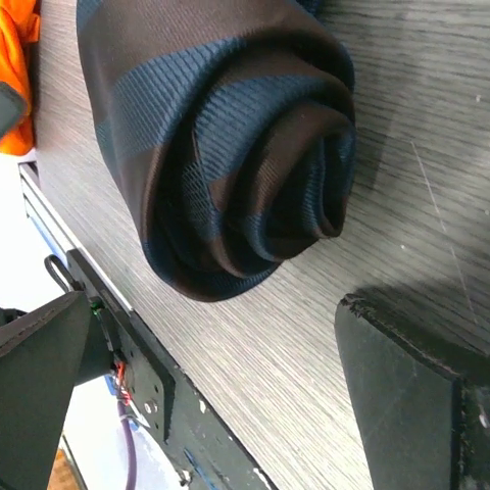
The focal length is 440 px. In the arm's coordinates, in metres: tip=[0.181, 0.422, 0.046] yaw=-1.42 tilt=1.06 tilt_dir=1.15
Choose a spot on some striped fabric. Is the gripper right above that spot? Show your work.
Striped fabric: at (218, 76)
Where the gripper would land: (293, 276)
Gap right in the image ≈ 0.031 m (measured in the arm's xy plane; from this camera angle, the point appears left of the landing spot)
Gap up in the image ≈ 0.072 m
Image right, in the arm's axes = (cos(yaw), sin(yaw)) = (cos(-1.42), sin(-1.42)) = (0.150, -0.989)
Image up, in the arm's axes = (-sin(yaw), cos(yaw)) = (0.989, 0.150)
Move = gap right × image right + gap up × image up = 0.031 × (0.150, -0.989) + 0.072 × (0.989, 0.150) = (0.076, -0.020) m
New position = tip + move = (0.181, 0.422) + (0.076, -0.020) = (0.257, 0.402) m
Distance to move = √(0.076² + (-0.020)²) = 0.079 m
Lined up (within 0.02 m)? 0.079 ≥ 0.02, so no
